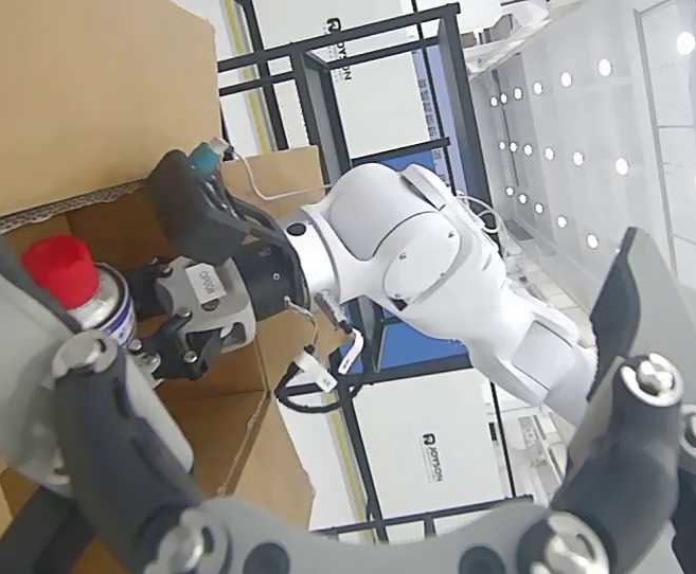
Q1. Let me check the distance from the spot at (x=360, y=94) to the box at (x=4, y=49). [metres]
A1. Estimated: 2.9 m.

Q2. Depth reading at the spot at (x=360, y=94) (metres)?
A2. About 2.9 m from the camera.

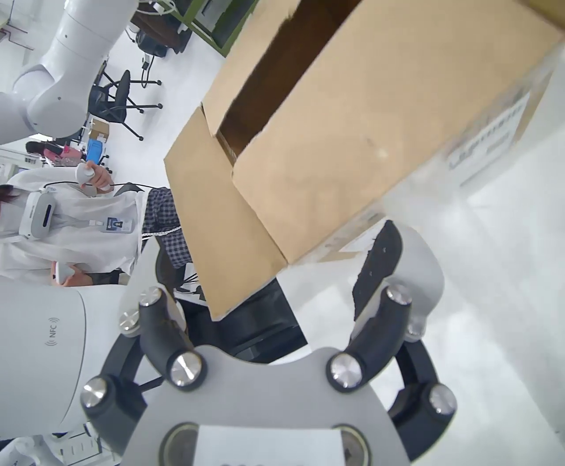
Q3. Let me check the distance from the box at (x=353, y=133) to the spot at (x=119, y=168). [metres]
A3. Estimated: 3.7 m.

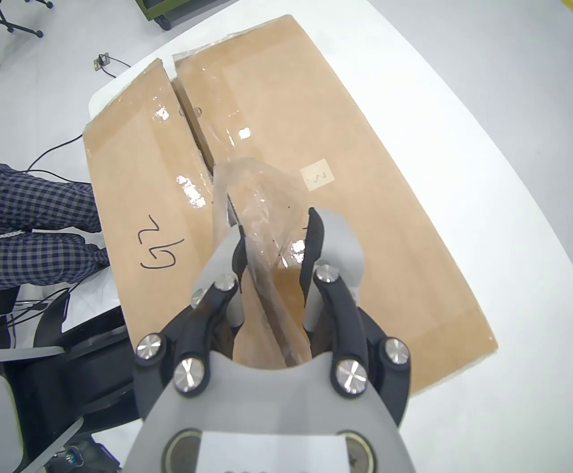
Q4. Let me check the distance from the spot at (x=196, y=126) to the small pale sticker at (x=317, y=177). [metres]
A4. Estimated: 0.1 m.

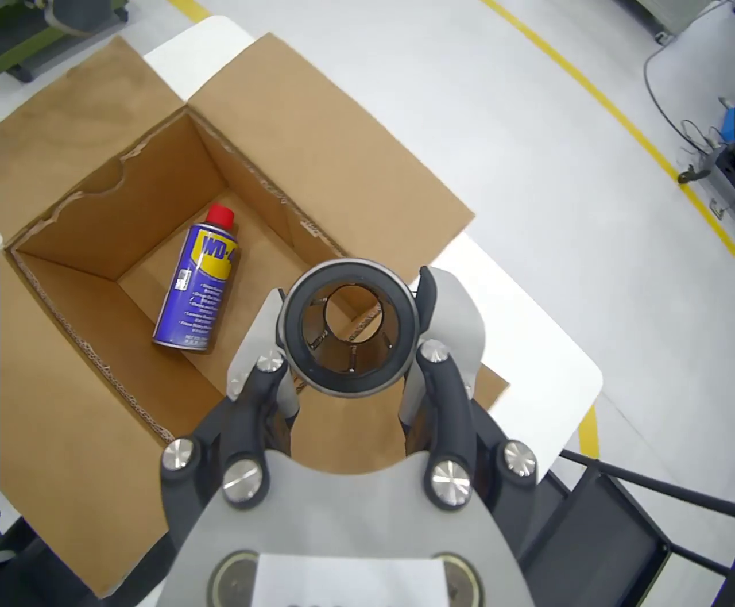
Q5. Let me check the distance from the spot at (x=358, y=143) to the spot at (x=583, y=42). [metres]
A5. Estimated: 2.6 m.

